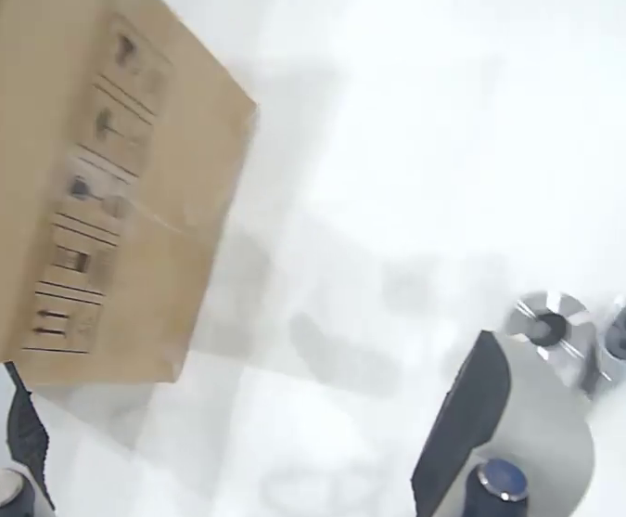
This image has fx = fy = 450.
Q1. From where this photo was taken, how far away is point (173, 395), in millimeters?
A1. 356 mm

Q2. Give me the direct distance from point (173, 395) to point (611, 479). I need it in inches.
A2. 11.9 in

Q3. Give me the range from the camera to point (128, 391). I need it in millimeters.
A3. 373 mm

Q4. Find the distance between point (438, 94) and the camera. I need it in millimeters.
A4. 332 mm

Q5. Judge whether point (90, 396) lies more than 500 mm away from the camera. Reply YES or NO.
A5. NO

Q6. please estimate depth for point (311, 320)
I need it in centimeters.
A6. 32.9 cm

